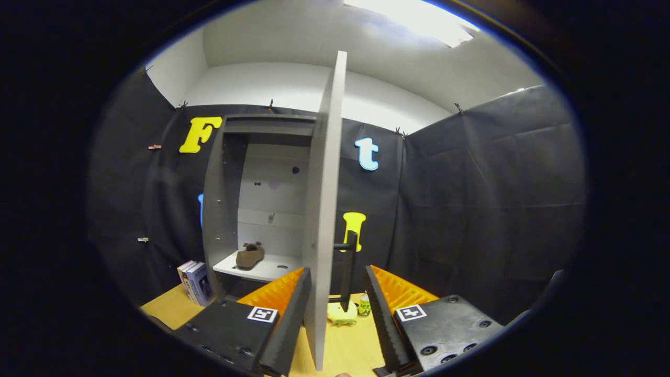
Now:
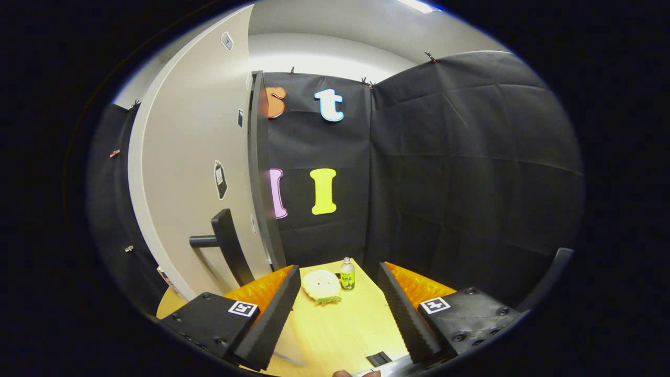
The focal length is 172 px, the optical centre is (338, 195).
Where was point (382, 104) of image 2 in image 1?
[412, 157]
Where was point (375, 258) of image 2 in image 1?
hidden
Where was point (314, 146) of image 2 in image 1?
[350, 190]
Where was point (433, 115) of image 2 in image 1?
[456, 170]
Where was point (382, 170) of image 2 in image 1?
[406, 218]
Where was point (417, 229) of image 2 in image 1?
[433, 272]
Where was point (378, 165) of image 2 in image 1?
[403, 213]
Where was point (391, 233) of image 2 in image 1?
[407, 275]
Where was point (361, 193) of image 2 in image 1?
[385, 238]
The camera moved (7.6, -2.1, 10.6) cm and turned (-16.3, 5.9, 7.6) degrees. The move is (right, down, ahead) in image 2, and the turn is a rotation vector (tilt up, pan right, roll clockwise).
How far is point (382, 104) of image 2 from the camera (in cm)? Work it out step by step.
Match in image 1: (412, 157)
Lens distortion: too large to triangulate
Depth ≈ 90.6 cm
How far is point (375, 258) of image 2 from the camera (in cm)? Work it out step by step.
Match in image 1: hidden, so can't triangulate
Depth ≈ 114.8 cm
